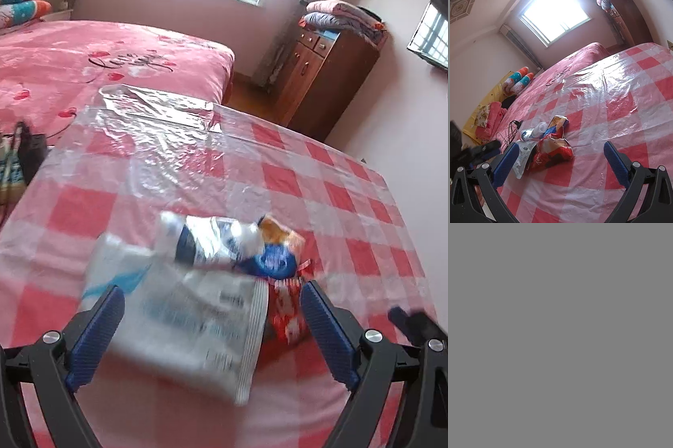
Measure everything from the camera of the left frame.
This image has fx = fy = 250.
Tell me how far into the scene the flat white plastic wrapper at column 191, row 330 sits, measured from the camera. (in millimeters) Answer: 147 millimeters.
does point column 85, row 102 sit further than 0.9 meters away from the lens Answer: No.
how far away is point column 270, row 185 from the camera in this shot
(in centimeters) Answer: 31.4 centimeters.
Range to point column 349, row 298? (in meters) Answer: 0.245 meters.
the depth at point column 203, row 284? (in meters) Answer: 0.170 meters.
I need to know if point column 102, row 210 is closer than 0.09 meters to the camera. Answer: No.
